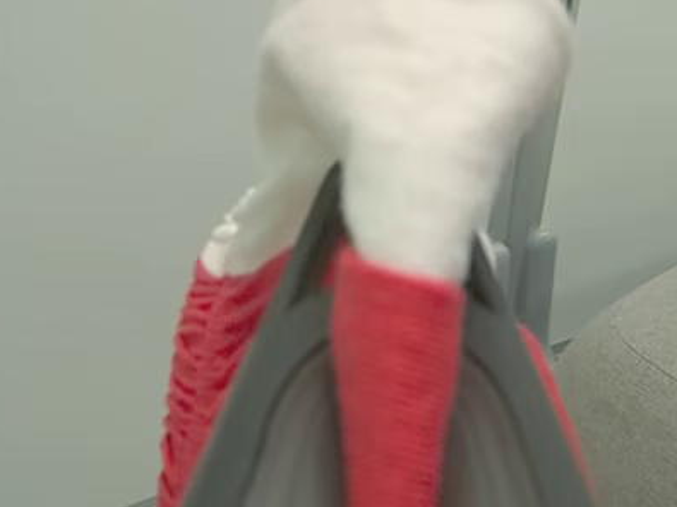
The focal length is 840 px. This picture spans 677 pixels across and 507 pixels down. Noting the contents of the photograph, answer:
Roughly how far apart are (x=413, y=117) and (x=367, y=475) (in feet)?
0.094

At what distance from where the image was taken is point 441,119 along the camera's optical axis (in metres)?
0.068

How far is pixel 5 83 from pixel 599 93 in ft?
1.883

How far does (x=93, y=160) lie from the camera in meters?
0.572

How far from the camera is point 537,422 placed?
2.70 inches

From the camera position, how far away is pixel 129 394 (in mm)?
679

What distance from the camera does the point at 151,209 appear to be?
24.23 inches

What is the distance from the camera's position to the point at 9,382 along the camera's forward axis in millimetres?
616

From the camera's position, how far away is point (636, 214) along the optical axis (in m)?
0.956

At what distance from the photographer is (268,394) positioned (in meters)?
0.071

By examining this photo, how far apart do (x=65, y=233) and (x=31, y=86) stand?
11.0 centimetres

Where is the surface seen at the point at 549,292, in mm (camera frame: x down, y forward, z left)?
(39, 896, -226)

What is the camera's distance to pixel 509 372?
0.233 ft

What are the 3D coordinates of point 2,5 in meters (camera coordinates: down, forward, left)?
(-0.150, 0.493, 0.202)

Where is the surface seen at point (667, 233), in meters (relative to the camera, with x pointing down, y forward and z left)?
(-0.025, 1.010, -0.403)

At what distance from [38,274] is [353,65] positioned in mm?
557
